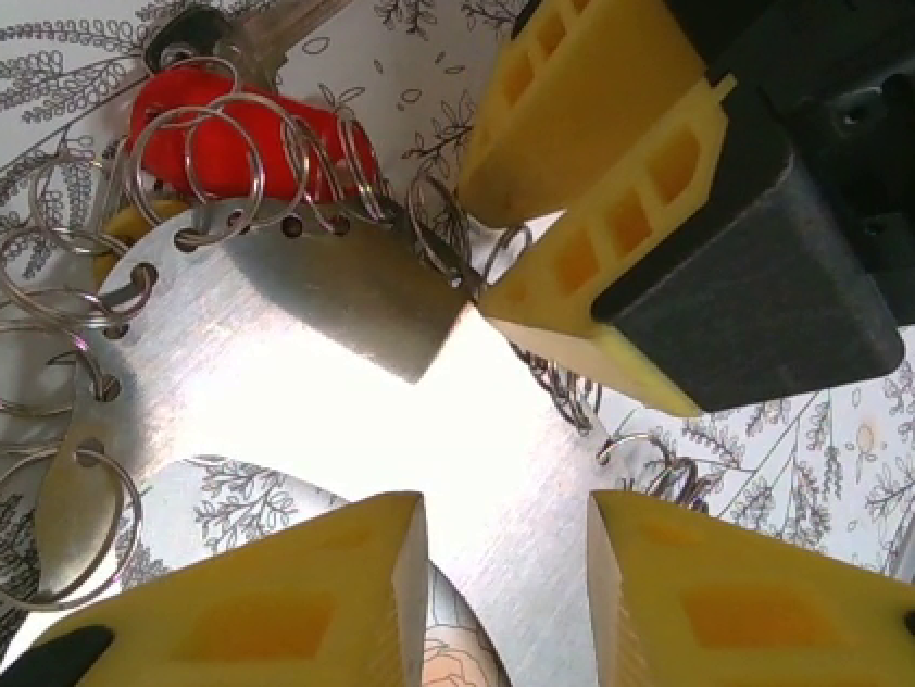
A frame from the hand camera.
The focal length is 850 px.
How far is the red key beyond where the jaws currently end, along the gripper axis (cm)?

6.8 cm

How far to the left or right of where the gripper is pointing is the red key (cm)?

4.9 cm left

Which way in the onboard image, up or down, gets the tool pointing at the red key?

up

